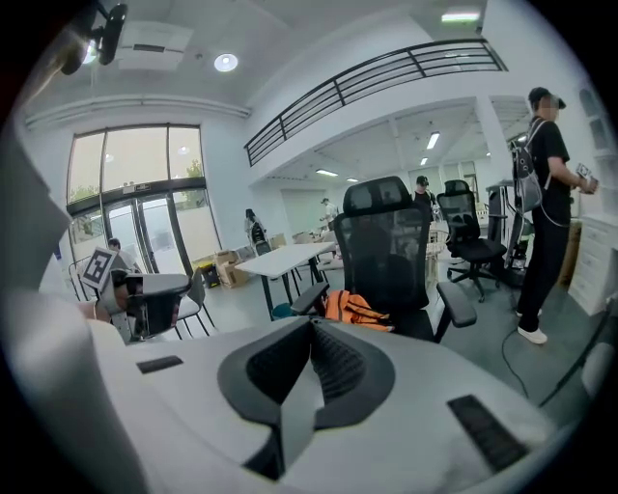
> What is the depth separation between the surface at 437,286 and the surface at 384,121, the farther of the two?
1.47 meters.
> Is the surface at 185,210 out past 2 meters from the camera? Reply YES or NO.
YES.
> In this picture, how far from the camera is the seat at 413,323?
0.57 meters.
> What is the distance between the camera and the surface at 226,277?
2.82 meters.
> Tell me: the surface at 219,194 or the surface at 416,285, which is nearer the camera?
The surface at 416,285.
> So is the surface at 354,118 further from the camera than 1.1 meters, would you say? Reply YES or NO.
YES.
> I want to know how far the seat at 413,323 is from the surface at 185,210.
4.45 meters.
